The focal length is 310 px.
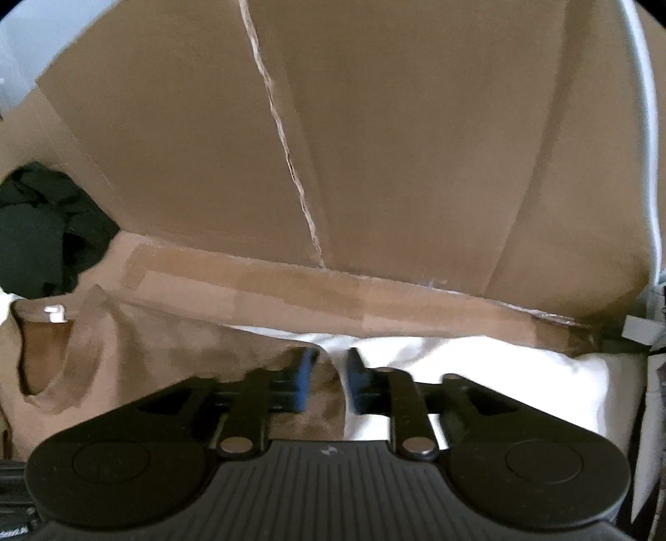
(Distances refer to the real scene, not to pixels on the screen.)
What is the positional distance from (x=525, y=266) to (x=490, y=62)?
12.2 centimetres

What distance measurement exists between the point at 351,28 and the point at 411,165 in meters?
0.069

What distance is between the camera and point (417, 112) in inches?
4.28

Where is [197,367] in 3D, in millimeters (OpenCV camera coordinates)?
(-85, 52, 176)

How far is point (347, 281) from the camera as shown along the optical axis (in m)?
0.229

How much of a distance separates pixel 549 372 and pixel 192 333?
222 millimetres

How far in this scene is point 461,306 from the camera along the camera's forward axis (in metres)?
0.206

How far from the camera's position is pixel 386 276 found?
0.726 ft

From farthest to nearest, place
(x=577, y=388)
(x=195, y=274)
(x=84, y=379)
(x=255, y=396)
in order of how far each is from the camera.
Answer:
1. (x=195, y=274)
2. (x=84, y=379)
3. (x=577, y=388)
4. (x=255, y=396)

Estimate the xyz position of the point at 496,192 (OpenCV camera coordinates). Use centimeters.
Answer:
(7.7, -4.3, 12.8)

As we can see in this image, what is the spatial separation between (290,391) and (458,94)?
121 mm

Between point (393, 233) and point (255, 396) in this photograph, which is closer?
point (255, 396)

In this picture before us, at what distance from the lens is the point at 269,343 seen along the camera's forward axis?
0.173 meters

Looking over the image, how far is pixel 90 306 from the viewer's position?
18.7 cm

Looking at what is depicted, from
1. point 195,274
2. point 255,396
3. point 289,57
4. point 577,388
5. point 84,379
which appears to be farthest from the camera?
point 195,274

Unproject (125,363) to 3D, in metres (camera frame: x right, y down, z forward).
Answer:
(-0.149, 0.058, 0.182)

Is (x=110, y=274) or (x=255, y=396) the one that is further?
(x=110, y=274)

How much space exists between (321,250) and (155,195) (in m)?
0.151

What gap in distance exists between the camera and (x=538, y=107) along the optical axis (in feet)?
0.275

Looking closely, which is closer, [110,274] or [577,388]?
[577,388]

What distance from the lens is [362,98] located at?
11.1 centimetres

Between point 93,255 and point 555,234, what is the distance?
43.3cm

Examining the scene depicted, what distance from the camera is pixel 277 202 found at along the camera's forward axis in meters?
0.189
